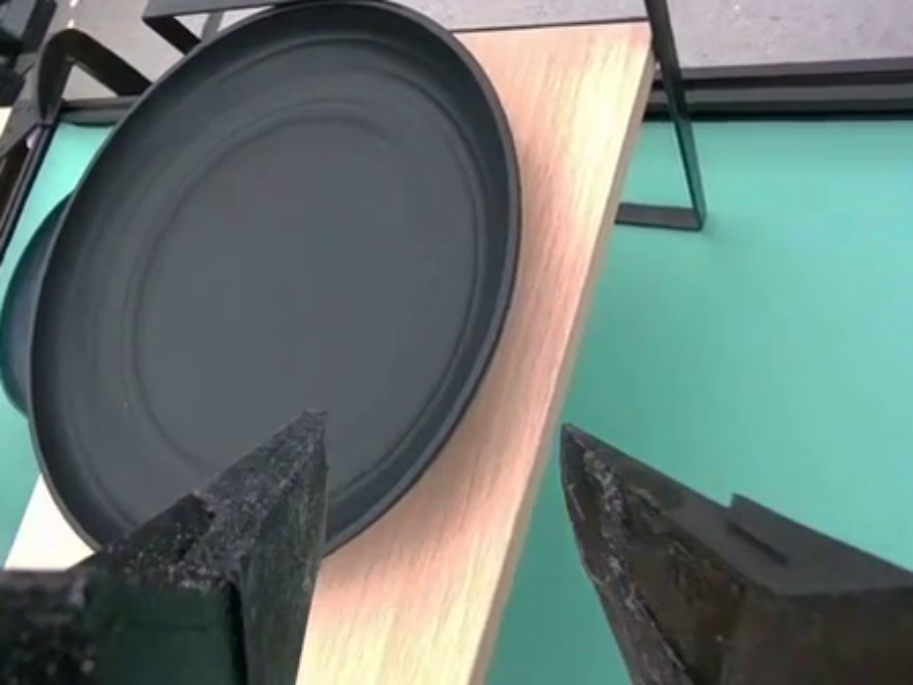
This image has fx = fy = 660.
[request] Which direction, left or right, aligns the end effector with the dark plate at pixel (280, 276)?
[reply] left
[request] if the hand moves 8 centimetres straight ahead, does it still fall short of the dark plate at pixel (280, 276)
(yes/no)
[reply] yes
